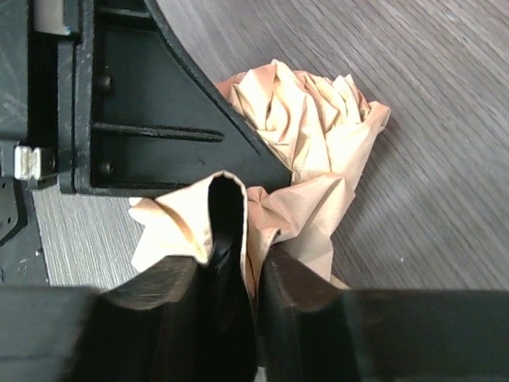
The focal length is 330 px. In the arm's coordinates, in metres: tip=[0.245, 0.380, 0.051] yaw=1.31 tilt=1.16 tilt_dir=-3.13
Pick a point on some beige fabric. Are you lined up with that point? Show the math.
Beige fabric: at (316, 121)
Where the gripper would land if it went straight down: (233, 233)
Error right in the picture ≈ 0.043 m
Error up in the picture ≈ 0.042 m
Picture right, in the arm's axes = (cos(yaw), sin(yaw)) = (cos(1.31), sin(1.31)) = (0.258, 0.966)
Picture up, in the arm's axes = (-sin(yaw), cos(yaw)) = (-0.966, 0.258)
Move = error right × picture right + error up × picture up = 0.043 × (0.258, 0.966) + 0.042 × (-0.966, 0.258) = (-0.029, 0.052) m
New position = tip + move = (0.245, 0.380) + (-0.029, 0.052) = (0.216, 0.432) m
Length of the move = √((-0.029)² + 0.052²) = 0.060 m
Lined up (within 0.02 m)? 0.060 ≥ 0.02, so no
